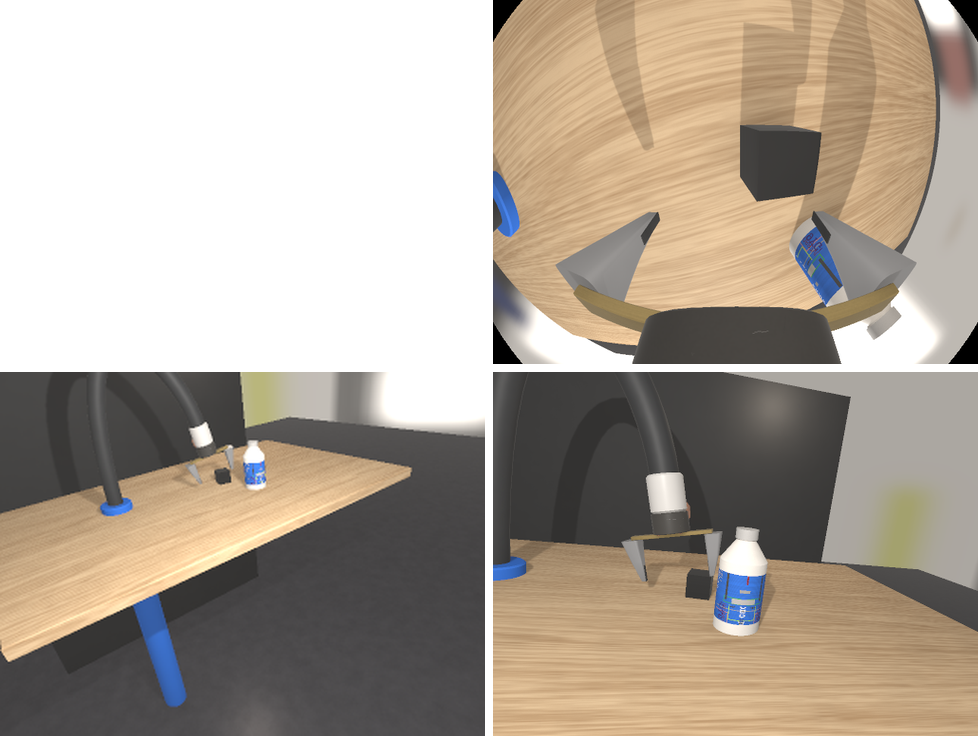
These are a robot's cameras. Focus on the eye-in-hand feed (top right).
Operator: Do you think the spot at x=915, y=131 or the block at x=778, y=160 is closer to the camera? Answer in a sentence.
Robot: Out of the spot at x=915, y=131 and the block at x=778, y=160, closest to the camera is the block at x=778, y=160.
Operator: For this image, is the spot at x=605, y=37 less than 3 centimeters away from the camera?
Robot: no
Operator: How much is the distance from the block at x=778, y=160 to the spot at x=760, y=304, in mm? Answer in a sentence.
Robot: The estimated distance from the spot at x=760, y=304 to the block at x=778, y=160 is 248 millimeters.
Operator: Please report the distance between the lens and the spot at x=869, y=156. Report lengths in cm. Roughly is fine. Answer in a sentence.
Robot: From the viewpoint of this photo, the spot at x=869, y=156 is 16 centimeters away.
